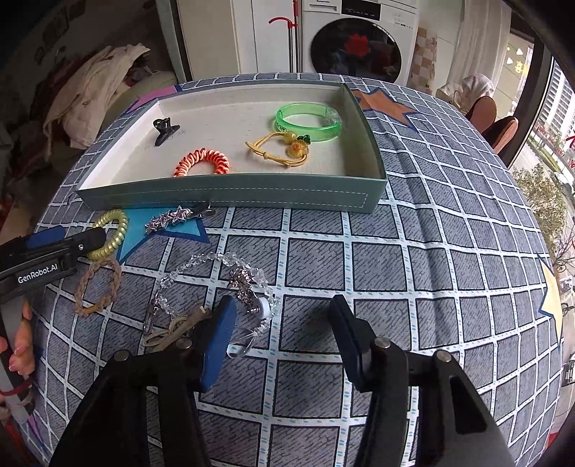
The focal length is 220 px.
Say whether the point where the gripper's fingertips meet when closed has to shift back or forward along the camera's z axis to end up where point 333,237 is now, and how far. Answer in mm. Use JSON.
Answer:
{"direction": "forward", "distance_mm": 20}

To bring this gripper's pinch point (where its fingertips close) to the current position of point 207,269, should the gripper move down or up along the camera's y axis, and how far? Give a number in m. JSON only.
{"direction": "up", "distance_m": 0.020}

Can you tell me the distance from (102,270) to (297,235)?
0.165 m

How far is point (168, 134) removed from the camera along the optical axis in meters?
0.223

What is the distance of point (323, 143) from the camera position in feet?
0.670

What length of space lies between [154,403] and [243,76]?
1.668 feet

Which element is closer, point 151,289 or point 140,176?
point 151,289

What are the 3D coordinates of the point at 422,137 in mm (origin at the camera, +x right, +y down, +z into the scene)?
(187, -143, 223)

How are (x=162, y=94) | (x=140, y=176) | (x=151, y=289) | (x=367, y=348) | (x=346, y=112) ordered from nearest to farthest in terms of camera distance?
1. (x=367, y=348)
2. (x=151, y=289)
3. (x=140, y=176)
4. (x=346, y=112)
5. (x=162, y=94)

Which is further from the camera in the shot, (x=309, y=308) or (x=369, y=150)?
(x=369, y=150)

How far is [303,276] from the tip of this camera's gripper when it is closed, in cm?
2.3

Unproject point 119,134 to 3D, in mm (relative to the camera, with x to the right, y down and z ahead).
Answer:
(-208, -143, 200)

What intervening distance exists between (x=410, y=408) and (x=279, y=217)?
15.9 centimetres

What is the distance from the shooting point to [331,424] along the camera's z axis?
8.9cm

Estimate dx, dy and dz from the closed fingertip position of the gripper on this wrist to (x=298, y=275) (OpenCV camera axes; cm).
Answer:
(1.0, -1.8, 0.8)

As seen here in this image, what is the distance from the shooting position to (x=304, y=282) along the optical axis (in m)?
0.135

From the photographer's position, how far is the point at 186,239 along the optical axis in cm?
15.3

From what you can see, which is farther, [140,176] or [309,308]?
[140,176]

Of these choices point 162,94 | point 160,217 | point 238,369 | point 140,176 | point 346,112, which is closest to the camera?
point 238,369

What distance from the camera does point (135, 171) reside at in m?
0.201

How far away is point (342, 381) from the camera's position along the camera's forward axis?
0.102m

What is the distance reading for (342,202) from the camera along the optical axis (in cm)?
15.1

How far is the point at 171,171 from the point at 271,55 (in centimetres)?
122.1

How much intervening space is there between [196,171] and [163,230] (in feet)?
0.211

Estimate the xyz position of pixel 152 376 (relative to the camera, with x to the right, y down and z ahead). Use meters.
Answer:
(-0.047, 0.048, 0.060)

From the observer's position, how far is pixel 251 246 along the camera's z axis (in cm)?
14.8

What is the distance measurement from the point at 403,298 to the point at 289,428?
0.104 m
